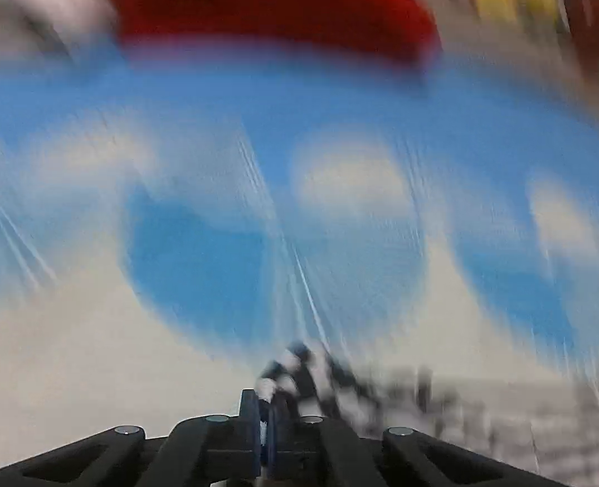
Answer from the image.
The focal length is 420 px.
The distance from the camera to pixel [201, 135] is 0.43 m.
The actual distance between pixel [376, 154] and pixel [523, 105] is close to 0.55 m.
Between pixel [425, 206] and pixel [25, 0], the one that lies farther from the camera is pixel [25, 0].
Of pixel [569, 189] and pixel [523, 105], the one nearer the lens is pixel [569, 189].
